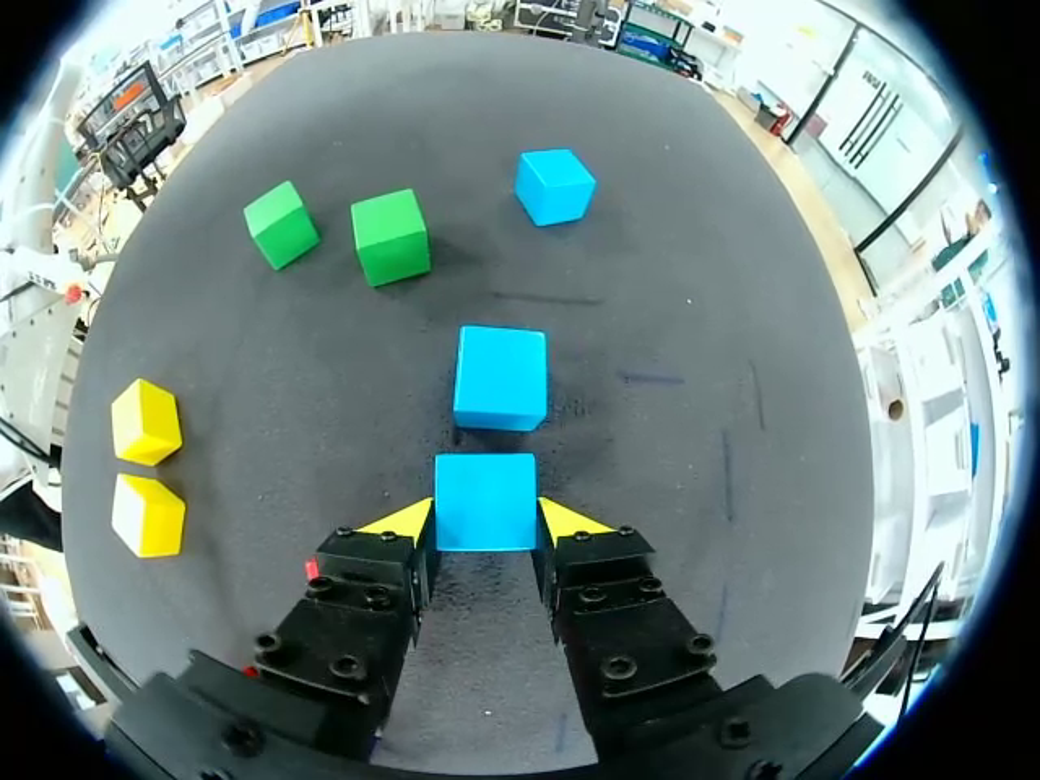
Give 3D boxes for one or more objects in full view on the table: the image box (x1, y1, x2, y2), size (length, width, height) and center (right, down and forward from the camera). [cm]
1. green cube: [351, 188, 431, 286]; [3.5, 3.0, 2.7]; [-5.7, -6.7, 13.7] cm

